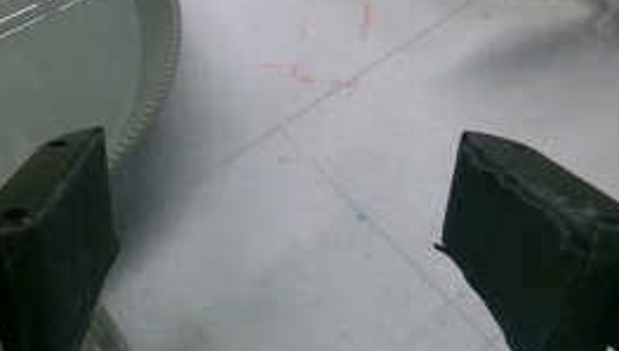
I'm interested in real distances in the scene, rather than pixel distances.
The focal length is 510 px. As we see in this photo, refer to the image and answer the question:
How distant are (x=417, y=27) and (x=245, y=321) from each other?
130 mm

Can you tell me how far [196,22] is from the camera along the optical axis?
0.666 feet

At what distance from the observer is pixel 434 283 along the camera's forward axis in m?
0.151

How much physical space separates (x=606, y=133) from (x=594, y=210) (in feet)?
0.370

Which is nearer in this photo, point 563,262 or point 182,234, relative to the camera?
point 563,262

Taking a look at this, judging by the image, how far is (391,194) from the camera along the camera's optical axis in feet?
0.545

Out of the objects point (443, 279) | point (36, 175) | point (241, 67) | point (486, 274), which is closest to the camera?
point (36, 175)

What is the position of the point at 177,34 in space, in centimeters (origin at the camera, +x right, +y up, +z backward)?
(-4.2, 4.4, -16.0)

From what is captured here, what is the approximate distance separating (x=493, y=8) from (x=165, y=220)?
14.9cm

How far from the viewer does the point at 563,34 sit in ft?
0.671

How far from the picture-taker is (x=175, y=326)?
0.140m

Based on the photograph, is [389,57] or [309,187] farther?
[389,57]

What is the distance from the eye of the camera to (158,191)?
0.162 m

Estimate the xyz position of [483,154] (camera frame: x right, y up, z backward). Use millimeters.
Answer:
(33, 4, -104)

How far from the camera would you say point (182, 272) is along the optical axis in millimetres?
148

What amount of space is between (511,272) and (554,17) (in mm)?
147

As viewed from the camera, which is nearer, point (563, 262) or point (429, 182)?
point (563, 262)

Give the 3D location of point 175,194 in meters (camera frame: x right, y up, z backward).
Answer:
(-0.044, -0.006, -0.162)

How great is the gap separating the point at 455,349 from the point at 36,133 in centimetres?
15.2

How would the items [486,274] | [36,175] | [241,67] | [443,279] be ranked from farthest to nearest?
[241,67] → [443,279] → [486,274] → [36,175]

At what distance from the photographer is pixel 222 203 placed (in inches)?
6.34

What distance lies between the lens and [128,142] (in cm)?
13.8

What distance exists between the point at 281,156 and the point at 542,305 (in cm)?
10.1
